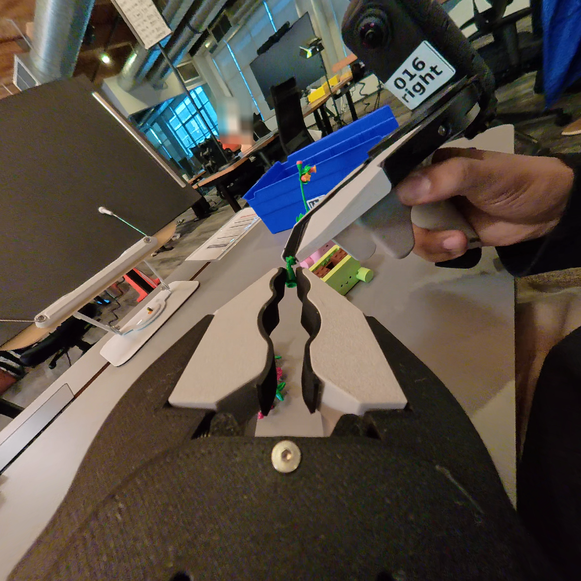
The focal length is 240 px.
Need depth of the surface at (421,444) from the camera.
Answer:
5.6 centimetres
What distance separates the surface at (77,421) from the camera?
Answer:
38.1 centimetres
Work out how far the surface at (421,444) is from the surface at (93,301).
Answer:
469.6 centimetres
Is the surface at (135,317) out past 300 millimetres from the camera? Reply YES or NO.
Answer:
YES
